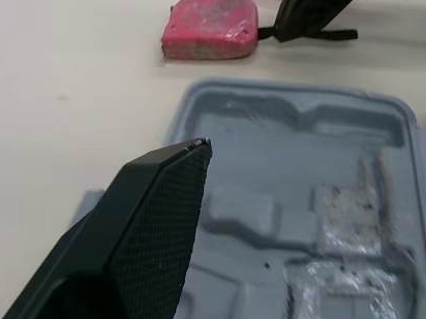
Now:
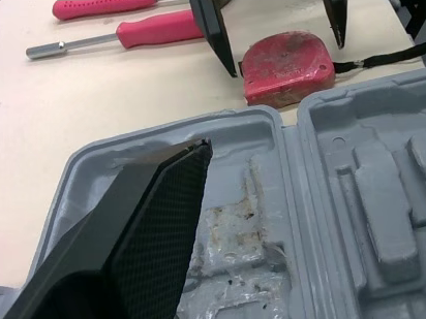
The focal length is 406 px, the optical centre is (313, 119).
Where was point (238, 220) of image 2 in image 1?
[356, 207]
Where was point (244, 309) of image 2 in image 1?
[353, 300]
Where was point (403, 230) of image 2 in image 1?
out of view
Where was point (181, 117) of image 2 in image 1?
[291, 77]
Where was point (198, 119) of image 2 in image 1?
[326, 89]
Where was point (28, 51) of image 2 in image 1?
out of view
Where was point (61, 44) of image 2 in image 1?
out of view
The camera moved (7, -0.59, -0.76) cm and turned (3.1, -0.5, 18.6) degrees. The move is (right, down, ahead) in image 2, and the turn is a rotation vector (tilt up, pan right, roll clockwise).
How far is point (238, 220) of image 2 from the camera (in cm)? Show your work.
Same point in image 1: (356, 207)
Lens distortion: small
With the camera's turn undone = (356, 207) rotated by (-3.1, 0.5, -18.6) degrees = (390, 211)
Parallax in x = 390 - 238 = 152 px
Pixels from centre = 390 - 313 = 77 px
Depth = (focal length * move right - pixels from centre * move ahead) / parallax = (406 * 7 - 77 * (-0.76)) / 152 = (2842 - (-58.52)) / 152 = 2900.52 / 152 = 19.1 cm
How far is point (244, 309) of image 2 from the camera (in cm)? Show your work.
Same point in image 1: (353, 300)
Lens distortion: small
With the camera's turn undone = (353, 300) rotated by (-3.1, 0.5, -18.6) degrees = (418, 303)
Parallax in x = 418 - 244 = 174 px
Pixels from centre = 418 - 313 = 105 px
Depth = (focal length * move right - pixels from centre * move ahead) / parallax = (406 * 7 - 105 * (-0.76)) / 174 = (2842 - (-79.8)) / 174 = 2921.8 / 174 = 16.8 cm
